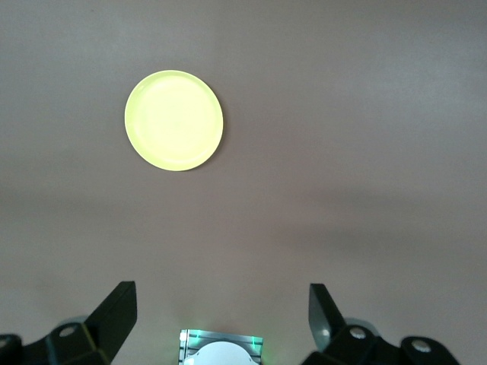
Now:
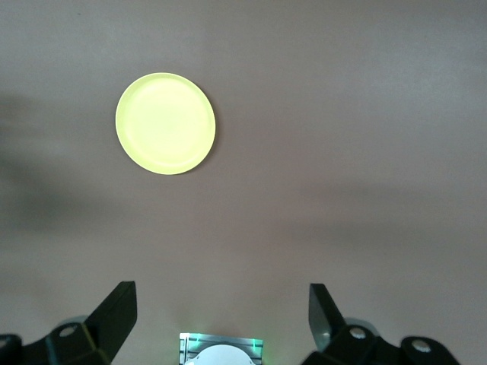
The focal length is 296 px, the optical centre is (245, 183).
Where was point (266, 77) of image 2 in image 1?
[274, 77]
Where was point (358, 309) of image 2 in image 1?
[358, 309]
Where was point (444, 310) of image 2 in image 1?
[442, 312]
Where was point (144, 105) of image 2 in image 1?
[153, 101]
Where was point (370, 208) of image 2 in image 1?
[372, 209]
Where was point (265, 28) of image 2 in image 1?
[275, 30]
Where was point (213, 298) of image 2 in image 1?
[215, 295]
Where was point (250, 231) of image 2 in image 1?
[254, 229]
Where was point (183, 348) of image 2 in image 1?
[183, 344]
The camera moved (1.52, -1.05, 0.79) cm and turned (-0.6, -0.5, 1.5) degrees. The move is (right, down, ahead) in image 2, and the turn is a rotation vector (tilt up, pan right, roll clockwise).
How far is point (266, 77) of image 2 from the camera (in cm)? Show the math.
Match in image 1: (274, 77)
Lens distortion: small
Without the rotation = (274, 77) rotated by (0.6, 0.5, -1.5) degrees = (274, 73)
Disparity in x = 274 − 266 = 8 px, too small to triangulate
Estimated depth ≈ 53.2 cm
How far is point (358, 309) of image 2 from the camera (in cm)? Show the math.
Match in image 1: (358, 309)
Lens distortion: small
Without the rotation = (358, 309) rotated by (0.6, 0.5, -1.5) degrees = (364, 303)
Disparity in x = 364 − 358 = 6 px, too small to triangulate
Estimated depth ≈ 65.6 cm
